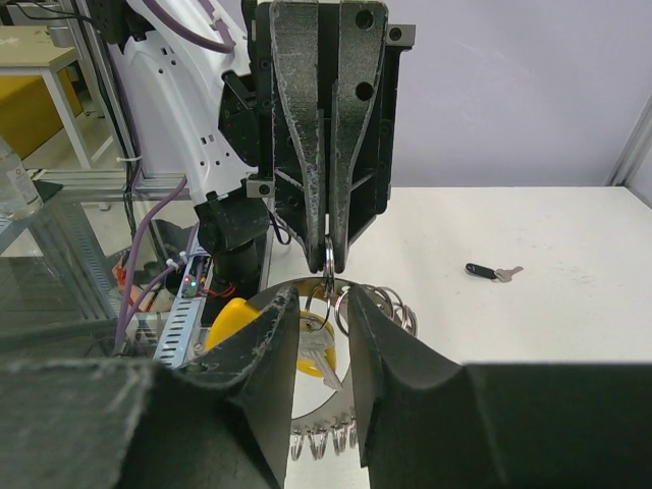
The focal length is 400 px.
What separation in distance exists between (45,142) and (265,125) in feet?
10.134

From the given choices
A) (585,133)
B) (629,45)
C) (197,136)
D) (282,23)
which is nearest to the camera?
(282,23)

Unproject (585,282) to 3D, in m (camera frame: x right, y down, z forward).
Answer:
(0.381, 0.052, 0.581)

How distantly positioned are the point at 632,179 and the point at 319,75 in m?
0.905

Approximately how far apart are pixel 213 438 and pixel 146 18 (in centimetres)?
45.4

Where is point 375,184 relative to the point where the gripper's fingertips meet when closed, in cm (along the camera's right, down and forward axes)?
(2.6, -5.0, 5.5)

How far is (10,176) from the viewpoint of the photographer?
64.4 cm

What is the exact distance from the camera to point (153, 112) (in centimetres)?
73.1

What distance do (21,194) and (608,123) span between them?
1.092 meters

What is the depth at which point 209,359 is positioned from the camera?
80mm

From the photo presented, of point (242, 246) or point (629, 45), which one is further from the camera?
point (629, 45)

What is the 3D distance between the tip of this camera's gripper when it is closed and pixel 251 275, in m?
0.426

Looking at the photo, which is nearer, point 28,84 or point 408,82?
point 408,82

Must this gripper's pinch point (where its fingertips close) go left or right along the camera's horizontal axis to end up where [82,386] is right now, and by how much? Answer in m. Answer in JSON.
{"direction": "left", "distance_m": 0.019}

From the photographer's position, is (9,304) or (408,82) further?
(9,304)

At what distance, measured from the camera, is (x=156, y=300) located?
22.03 inches

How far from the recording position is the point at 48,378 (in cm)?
3.3

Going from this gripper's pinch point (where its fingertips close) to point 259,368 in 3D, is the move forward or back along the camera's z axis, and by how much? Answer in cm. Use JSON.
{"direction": "back", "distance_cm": 7.4}

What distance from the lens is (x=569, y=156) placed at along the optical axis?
0.817 metres

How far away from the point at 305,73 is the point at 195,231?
54.6 centimetres

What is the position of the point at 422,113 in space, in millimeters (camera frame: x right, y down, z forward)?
(180, -255, 753)

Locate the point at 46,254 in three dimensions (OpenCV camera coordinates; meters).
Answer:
(-0.587, 0.014, 0.819)

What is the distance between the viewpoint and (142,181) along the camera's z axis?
78.7 centimetres

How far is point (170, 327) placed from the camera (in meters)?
0.512

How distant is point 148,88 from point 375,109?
0.364 metres

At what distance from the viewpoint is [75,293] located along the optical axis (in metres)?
0.979

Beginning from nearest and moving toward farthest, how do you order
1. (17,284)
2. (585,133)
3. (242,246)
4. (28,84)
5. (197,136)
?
(197,136), (242,246), (585,133), (17,284), (28,84)
